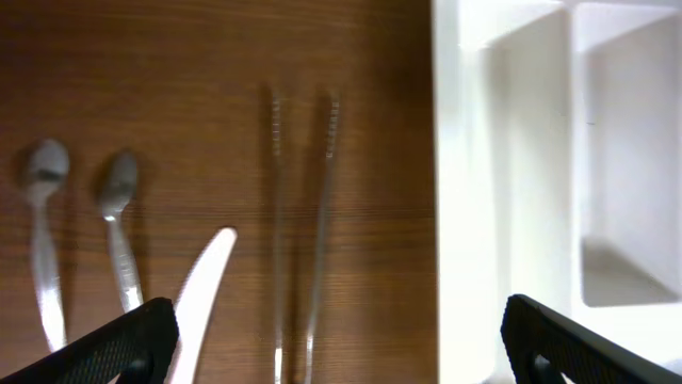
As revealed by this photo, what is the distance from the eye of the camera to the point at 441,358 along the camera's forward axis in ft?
0.662

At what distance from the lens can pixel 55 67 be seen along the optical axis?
227 mm

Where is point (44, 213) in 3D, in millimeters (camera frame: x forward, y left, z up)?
(224, 195, -14)

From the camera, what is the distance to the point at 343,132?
0.250 m

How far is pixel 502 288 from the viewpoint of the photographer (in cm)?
26.3

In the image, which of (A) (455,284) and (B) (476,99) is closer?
(A) (455,284)

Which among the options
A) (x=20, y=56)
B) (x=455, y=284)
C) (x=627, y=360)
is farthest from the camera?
(x=20, y=56)

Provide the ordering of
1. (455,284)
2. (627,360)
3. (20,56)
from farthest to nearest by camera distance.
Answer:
(20,56), (455,284), (627,360)

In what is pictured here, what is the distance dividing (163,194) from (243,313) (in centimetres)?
9.8

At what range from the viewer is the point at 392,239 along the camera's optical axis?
0.253 meters

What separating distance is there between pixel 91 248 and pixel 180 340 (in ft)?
0.281

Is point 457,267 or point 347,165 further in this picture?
point 347,165

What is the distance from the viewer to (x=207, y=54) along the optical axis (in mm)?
240

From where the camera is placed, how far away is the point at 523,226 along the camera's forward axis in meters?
0.253

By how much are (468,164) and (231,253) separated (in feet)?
0.604

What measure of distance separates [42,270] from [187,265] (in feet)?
0.298

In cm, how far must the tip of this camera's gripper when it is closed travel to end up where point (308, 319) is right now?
16.1

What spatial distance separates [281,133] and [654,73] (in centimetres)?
26.5

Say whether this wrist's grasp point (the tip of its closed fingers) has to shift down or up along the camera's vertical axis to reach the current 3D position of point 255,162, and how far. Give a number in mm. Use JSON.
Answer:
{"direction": "up", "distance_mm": 55}

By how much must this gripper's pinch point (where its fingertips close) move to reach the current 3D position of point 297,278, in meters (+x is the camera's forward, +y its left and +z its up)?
(0.149, 0.030, -0.027)

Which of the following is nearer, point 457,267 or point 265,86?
point 457,267

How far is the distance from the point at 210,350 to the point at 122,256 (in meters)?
0.087

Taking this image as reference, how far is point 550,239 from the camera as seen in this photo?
23.1cm

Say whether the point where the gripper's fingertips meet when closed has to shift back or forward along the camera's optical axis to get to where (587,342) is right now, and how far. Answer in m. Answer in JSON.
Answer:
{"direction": "back", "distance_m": 0.029}

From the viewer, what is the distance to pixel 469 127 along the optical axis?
0.261 meters

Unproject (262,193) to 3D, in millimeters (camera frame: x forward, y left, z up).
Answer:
(242, 55, -1)

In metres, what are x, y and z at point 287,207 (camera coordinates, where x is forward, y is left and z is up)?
(0.244, 0.038, -0.010)
